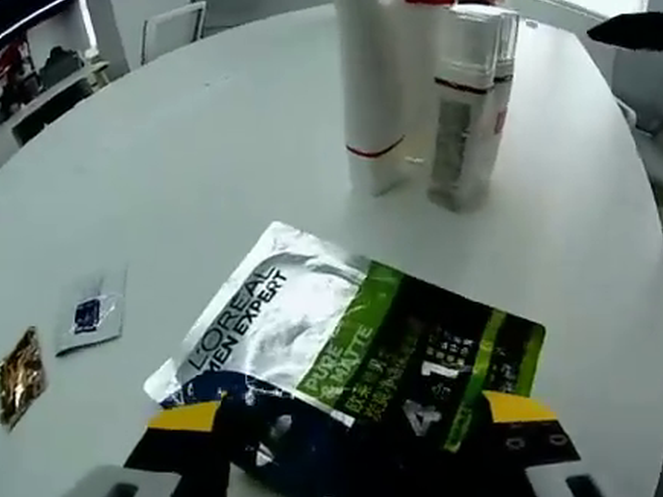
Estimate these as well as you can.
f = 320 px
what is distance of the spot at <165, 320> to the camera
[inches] 6 in
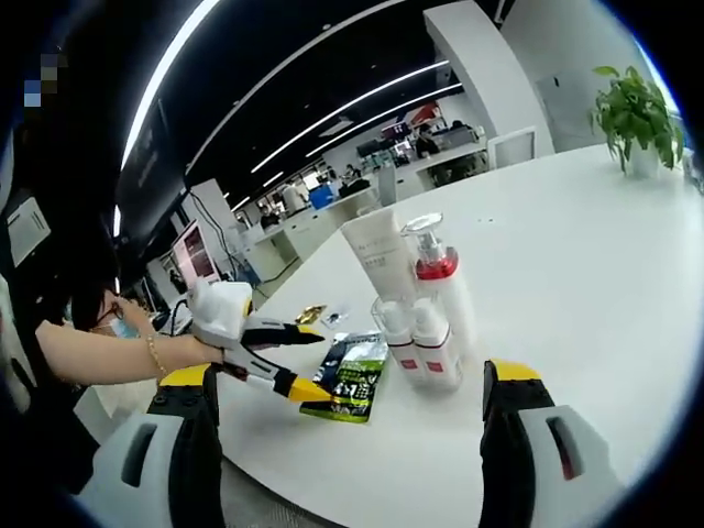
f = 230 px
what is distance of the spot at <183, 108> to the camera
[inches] 71 in
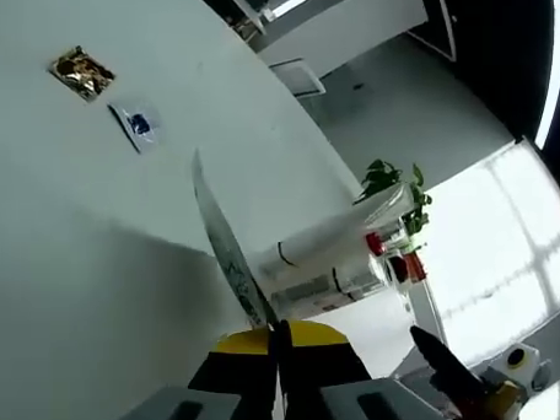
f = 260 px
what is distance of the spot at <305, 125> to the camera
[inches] 39 in
